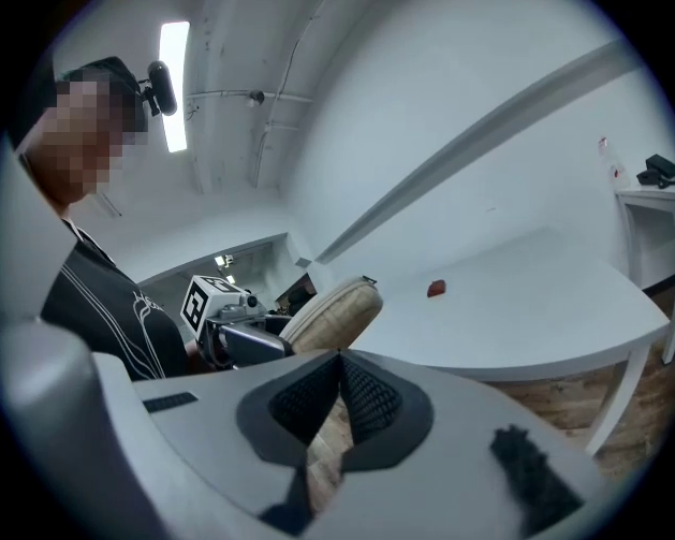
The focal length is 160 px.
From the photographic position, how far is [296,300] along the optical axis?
1770mm

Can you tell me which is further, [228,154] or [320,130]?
[228,154]

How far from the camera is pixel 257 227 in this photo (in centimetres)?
221.0

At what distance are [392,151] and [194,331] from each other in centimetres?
133.8

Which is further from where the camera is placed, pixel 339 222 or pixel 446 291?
pixel 339 222

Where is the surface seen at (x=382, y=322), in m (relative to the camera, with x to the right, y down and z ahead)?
(0.210, 0.247, 0.725)

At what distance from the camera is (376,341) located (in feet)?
1.85

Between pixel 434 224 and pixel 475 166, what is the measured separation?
1.606ft

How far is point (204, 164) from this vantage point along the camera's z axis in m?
1.46

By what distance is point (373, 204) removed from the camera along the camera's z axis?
4.143ft

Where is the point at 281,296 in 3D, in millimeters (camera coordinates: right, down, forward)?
(-1705, 824, 4791)

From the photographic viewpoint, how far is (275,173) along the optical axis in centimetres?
222.7

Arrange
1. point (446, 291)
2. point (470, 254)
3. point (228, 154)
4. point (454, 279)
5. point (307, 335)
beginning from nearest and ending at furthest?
point (307, 335) < point (446, 291) < point (454, 279) < point (470, 254) < point (228, 154)

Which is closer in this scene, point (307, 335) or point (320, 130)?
point (307, 335)

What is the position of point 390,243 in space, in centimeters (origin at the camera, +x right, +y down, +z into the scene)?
(48.5, -24.7, 143.9)

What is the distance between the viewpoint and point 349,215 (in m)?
1.53

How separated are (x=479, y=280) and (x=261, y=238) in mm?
2441

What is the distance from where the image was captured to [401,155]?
3.007 ft

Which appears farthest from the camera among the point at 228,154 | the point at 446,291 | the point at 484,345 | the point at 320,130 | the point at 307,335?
the point at 228,154

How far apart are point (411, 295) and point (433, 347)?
0.55m

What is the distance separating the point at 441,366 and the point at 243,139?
2.67 m

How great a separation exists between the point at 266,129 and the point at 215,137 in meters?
0.68

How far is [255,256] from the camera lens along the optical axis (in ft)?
15.75
